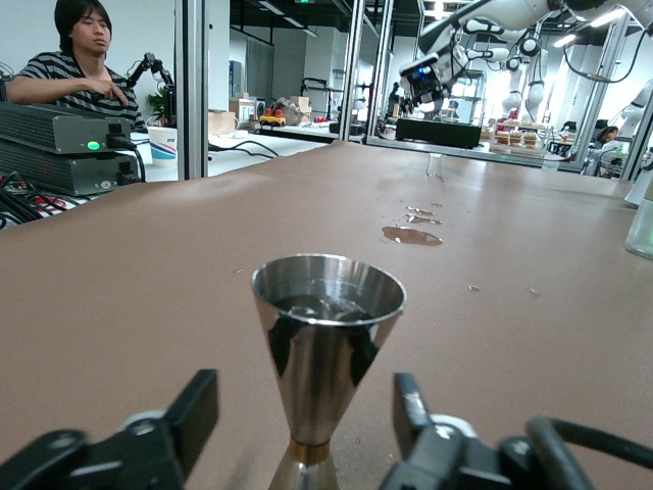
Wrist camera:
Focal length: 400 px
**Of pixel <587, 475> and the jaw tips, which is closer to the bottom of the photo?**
pixel <587, 475>

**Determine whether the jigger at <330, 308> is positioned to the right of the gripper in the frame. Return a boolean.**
true

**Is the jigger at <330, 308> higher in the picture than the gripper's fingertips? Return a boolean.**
true

